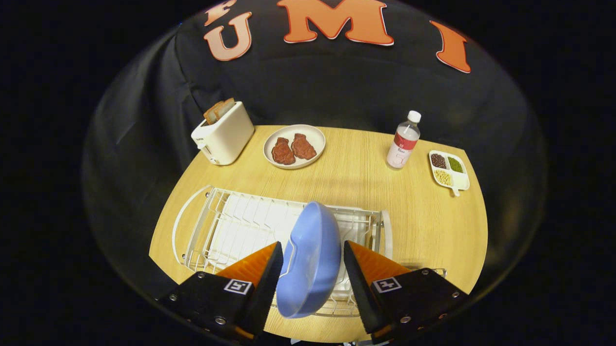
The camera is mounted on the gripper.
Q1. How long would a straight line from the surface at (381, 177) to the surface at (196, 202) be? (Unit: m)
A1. My estimate is 0.561 m.

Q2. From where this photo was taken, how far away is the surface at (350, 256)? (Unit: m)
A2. About 0.113 m from the camera.

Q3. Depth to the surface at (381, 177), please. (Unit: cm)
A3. Around 39.4 cm.

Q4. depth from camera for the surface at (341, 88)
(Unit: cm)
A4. It's roughly 45.7 cm from the lens.

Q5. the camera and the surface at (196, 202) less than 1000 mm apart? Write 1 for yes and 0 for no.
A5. 1

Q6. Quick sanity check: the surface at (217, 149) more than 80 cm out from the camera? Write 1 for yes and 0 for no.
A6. 0

